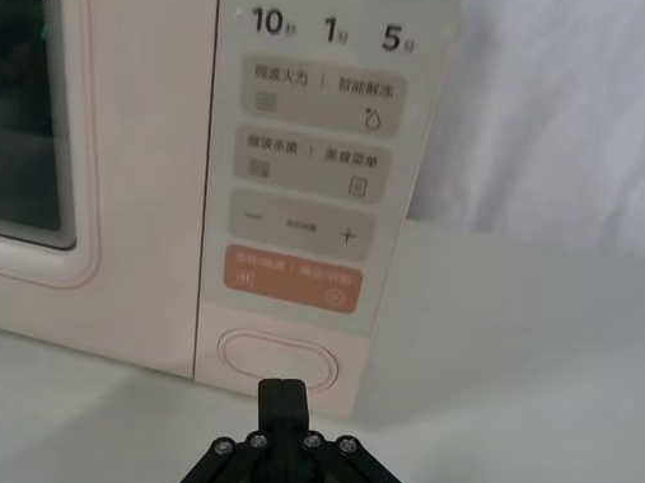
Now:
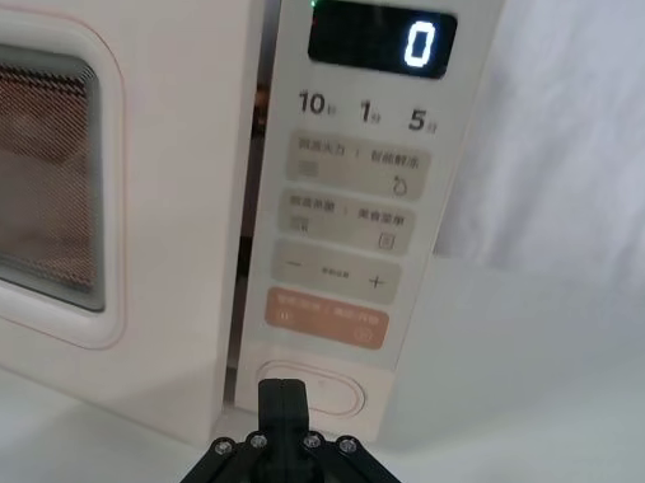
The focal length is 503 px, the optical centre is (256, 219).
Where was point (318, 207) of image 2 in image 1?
[279, 149]
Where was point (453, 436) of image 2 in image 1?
[435, 408]
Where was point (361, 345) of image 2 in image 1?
[333, 308]
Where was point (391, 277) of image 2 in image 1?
[364, 229]
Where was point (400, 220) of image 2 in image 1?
[373, 161]
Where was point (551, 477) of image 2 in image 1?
[540, 448]
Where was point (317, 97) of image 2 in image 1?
[274, 13]
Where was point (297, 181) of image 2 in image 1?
[253, 117]
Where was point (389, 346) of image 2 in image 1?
[364, 308]
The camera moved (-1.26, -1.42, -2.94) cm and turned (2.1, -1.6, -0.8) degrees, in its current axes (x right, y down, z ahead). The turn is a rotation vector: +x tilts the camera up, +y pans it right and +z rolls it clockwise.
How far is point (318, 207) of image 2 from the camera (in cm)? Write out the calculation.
Same point in image 1: (279, 149)
Lens distortion: small
With the camera's turn undone = (279, 149) rotated by (-2.1, 1.6, 0.8) degrees = (294, 168)
Parallax in y = 168 - 207 = -39 px
Pixels from centre = 168 - 219 = -51 px
Depth = (focal length * move down - pixels from centre * move ahead) / parallax = (503 * (-1.42) - (-51) * (-2.94)) / (-39) = (-714.26 - 149.94) / (-39) = -864.2 / (-39) = 22.2 cm
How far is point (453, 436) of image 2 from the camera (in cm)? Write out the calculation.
Same point in image 1: (435, 408)
Lens distortion: small
With the camera's turn undone = (435, 408) rotated by (-2.1, 1.6, 0.8) degrees = (451, 434)
Parallax in x = 451 - 453 = -2 px, too small to triangulate
Estimated depth ~ 29.7 cm
